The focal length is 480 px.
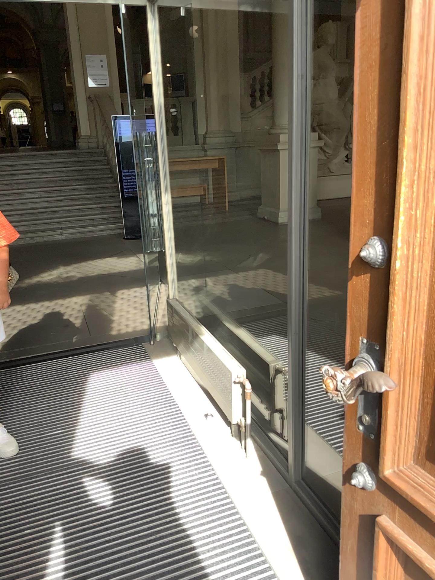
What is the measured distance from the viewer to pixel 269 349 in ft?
11.0

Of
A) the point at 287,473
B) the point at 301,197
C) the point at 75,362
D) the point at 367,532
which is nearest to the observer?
the point at 367,532

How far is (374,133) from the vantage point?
89 cm

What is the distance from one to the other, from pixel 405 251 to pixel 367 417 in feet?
1.34

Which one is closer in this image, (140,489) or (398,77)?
(398,77)

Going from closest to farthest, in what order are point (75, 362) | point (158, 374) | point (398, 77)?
1. point (398, 77)
2. point (158, 374)
3. point (75, 362)

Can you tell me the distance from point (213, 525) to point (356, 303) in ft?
4.17

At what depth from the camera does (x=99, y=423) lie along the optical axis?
2.61 m

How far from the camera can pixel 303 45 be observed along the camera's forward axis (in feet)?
5.01

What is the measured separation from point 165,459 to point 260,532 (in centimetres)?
62

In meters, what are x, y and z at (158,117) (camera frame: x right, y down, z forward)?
(-0.39, -1.10, 3.20)

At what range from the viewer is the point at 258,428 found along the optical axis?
2422 millimetres

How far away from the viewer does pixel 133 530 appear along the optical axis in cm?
188

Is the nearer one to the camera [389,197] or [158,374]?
[389,197]

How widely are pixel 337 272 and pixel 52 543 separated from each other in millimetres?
3796

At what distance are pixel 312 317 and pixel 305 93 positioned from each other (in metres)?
2.56

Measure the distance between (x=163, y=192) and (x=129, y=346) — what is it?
1160mm

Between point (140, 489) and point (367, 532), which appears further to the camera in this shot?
point (140, 489)

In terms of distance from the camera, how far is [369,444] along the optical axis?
3.53 ft

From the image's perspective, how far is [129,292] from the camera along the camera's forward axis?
479 centimetres

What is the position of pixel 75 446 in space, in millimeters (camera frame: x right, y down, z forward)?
(-709, 814, 2412)

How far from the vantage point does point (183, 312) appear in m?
3.00

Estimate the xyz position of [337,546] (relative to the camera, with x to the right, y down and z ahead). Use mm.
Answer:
(405, 879, 1614)
